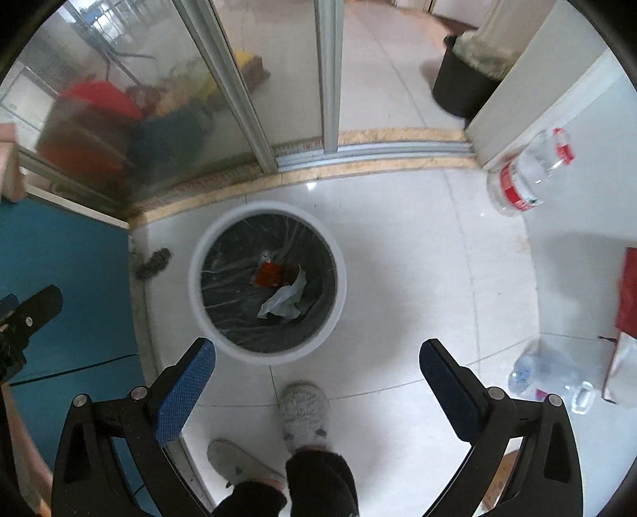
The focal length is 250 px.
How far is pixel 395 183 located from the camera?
0.62 meters

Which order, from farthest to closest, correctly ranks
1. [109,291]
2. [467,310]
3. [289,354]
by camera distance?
[467,310], [109,291], [289,354]

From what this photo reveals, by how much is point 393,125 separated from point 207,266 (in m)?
0.67

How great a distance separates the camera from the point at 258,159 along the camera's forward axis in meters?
0.56

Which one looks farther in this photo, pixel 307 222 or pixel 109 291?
pixel 109 291

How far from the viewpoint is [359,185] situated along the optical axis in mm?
624

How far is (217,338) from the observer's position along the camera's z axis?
34.6 centimetres

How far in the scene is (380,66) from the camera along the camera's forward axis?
687 mm

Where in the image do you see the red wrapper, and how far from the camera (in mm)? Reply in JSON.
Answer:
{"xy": [268, 275], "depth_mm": 507}

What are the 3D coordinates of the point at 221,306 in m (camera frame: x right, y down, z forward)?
(-0.169, 0.065, 0.407)

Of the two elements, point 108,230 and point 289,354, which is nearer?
point 289,354

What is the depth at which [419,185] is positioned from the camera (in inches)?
24.62

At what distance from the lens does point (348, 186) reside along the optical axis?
2.046 feet

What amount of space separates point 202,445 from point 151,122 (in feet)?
2.73

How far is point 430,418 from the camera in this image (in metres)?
0.55

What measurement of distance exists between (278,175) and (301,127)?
0.500 feet

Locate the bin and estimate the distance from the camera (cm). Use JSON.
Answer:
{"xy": [199, 255], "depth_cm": 35.4}

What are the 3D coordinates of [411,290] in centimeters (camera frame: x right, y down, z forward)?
(23.8, 5.1, 59.0)

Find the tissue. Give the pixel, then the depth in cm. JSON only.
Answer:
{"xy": [284, 300], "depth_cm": 46.1}

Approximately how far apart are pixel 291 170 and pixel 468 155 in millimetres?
582
